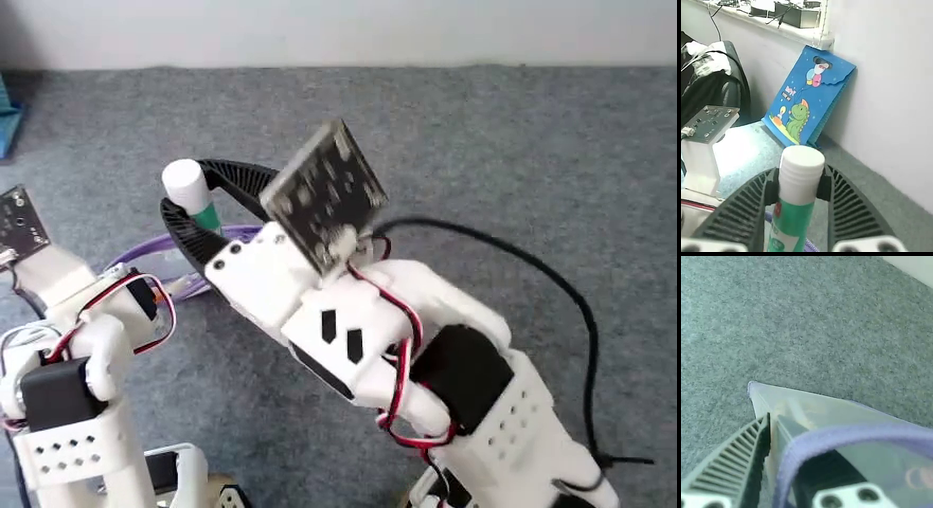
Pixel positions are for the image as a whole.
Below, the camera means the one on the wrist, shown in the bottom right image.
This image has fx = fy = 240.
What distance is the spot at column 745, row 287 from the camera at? approximately 12.2 inches
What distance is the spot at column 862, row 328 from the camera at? approximately 13.8 inches
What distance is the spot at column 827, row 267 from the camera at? approximately 14.3 inches
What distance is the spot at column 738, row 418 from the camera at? approximately 10.3 inches
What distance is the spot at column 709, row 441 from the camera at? approximately 9.7 inches
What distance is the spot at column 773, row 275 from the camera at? approximately 13.0 inches
